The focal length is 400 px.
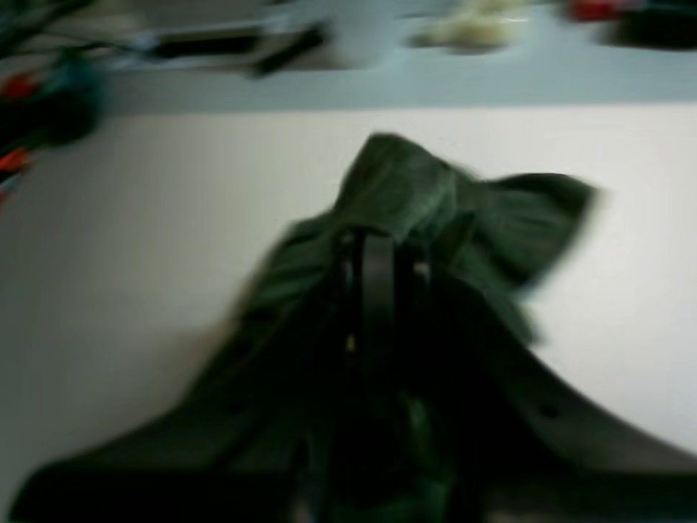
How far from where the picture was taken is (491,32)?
14.27 inches

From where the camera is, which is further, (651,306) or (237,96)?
(237,96)

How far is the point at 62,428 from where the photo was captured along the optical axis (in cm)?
32.4

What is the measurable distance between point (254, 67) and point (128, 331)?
304 mm

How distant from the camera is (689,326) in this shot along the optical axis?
0.20 m

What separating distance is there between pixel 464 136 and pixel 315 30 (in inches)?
9.57

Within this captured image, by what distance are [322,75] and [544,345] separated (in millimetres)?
337

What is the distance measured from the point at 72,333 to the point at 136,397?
0.10 meters

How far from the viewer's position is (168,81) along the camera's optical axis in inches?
19.46

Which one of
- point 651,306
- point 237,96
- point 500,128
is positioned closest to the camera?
point 651,306

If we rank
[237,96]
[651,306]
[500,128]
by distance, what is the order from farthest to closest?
[237,96] → [500,128] → [651,306]

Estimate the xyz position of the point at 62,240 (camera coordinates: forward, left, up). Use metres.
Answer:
(0.422, 0.277, 0.020)

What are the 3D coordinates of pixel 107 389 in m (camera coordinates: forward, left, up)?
(0.326, 0.182, -0.098)

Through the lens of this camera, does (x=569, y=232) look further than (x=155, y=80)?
No

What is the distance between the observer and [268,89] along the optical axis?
0.43m

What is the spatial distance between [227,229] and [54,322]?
172mm

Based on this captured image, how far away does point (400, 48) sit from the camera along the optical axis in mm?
396

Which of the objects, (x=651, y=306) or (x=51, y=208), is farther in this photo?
(x=51, y=208)

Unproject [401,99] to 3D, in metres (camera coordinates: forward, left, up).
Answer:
(0.363, -0.050, 0.149)

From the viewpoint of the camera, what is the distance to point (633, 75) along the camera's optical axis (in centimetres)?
29.6

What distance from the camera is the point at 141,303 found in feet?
1.16

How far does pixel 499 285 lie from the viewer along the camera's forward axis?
24.5cm

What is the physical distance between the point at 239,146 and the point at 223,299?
16.2cm
